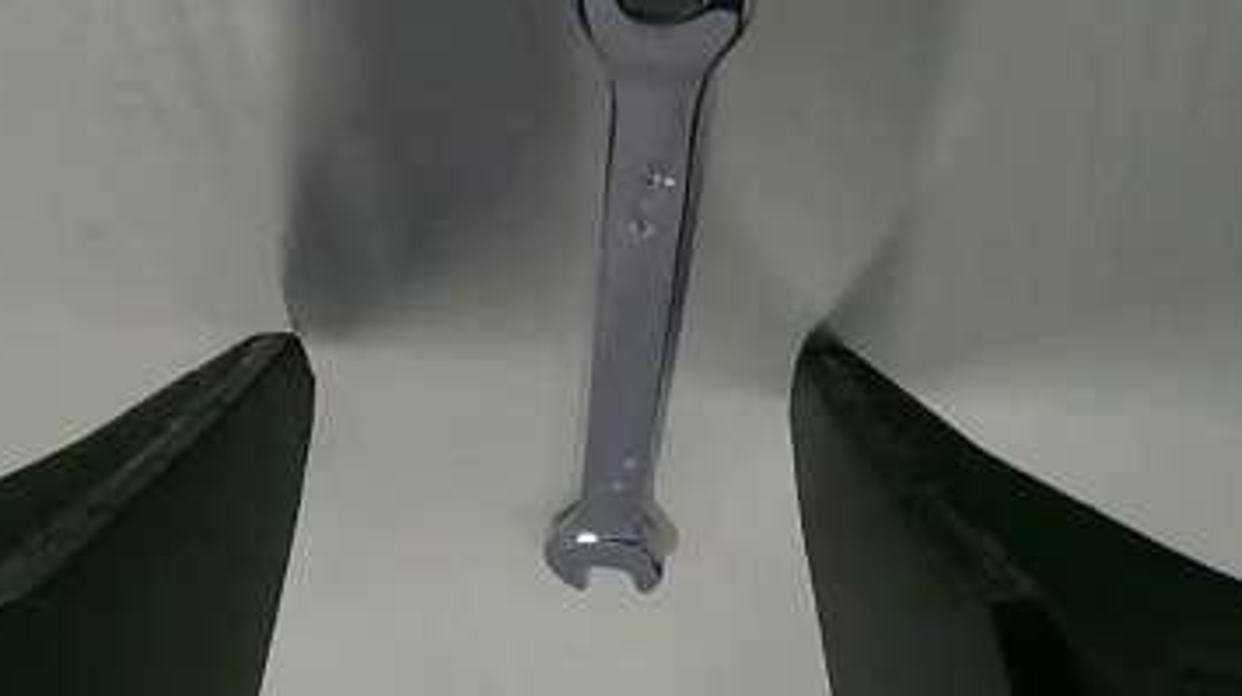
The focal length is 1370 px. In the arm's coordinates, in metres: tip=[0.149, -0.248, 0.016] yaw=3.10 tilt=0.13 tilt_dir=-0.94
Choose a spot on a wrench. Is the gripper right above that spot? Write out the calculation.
Wrench: at (655, 50)
Where the gripper would land: (556, 361)
Gap right in the picture ≈ 0.010 m
Gap up in the picture ≈ 0.046 m
Picture right, in the arm's axes = (cos(yaw), sin(yaw)) = (cos(3.10), sin(3.10)) = (-0.999, 0.042)
Picture up, in the arm's axes = (-sin(yaw), cos(yaw)) = (-0.042, -0.999)
Move = gap right × picture right + gap up × picture up = 0.010 × (-0.999, 0.042) + 0.046 × (-0.042, -0.999) = (-0.012, -0.046) m
Goal = tip + move = (0.149, -0.248) + (-0.012, -0.046) = (0.137, -0.294) m
Length of the move = √((-0.012)² + (-0.046)²) = 0.048 m
Lined up (within 0.02 m)? 0.048 ≥ 0.02, so no
